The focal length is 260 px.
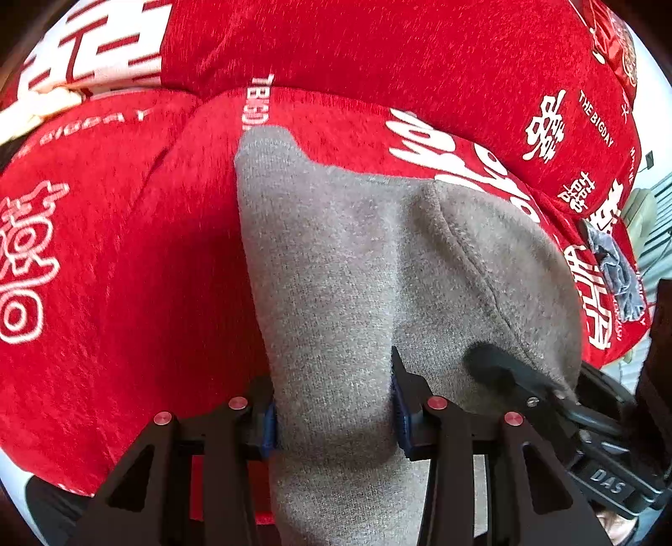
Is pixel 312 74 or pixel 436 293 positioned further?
pixel 312 74

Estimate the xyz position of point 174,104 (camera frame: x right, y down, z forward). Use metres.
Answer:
(-0.243, -0.270, 0.255)

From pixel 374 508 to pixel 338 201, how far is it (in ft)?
0.495

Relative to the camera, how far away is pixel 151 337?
0.471ft

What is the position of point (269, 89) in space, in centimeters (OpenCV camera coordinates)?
(-10.1, -29.3, 29.3)

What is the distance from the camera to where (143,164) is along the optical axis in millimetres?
198

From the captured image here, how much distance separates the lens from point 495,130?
376 mm

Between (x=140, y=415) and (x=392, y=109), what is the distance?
506 millimetres

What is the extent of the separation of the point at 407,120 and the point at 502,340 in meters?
0.405

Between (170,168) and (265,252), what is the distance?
205 mm

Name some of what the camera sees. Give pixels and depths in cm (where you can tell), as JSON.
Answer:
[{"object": "small grey-blue cloth", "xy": [618, 269]}, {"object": "grey fleece garment", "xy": [357, 261]}, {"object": "red sofa seat", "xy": [125, 251], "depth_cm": 16.1}]

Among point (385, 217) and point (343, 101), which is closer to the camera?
point (385, 217)

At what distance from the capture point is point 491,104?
32.2 cm

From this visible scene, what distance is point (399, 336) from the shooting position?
125 mm

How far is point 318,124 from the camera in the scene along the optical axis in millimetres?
279

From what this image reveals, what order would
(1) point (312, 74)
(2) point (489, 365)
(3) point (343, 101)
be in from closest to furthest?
(2) point (489, 365) < (1) point (312, 74) < (3) point (343, 101)

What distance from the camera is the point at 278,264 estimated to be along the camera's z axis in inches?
3.99

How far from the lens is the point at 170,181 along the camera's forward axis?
19.6cm
